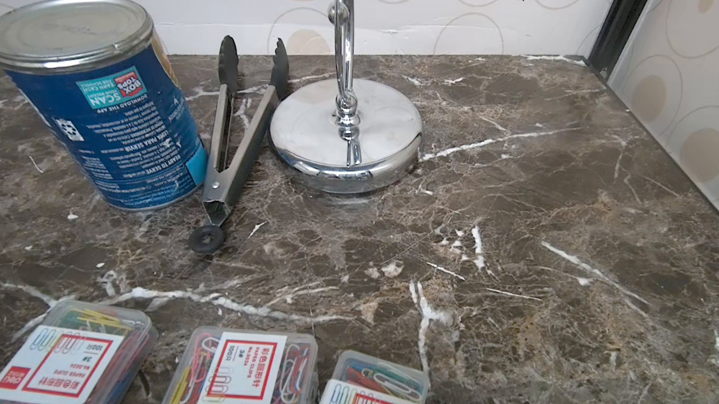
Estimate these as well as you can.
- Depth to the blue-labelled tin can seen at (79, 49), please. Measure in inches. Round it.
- About 8 in.
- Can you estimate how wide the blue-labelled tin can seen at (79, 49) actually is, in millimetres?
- Something like 83 mm.
